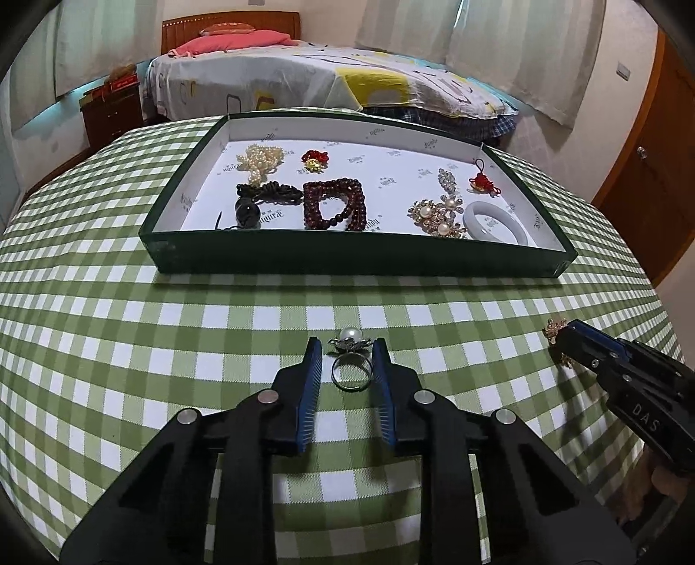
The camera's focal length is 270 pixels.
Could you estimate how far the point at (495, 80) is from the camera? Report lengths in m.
1.064 metres
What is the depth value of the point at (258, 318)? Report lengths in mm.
135 millimetres
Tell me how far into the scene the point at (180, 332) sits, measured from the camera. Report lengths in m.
0.120 metres
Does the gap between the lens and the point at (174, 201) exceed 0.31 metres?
Nope
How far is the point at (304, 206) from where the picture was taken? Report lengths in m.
0.189 metres
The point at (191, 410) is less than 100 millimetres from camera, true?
Yep
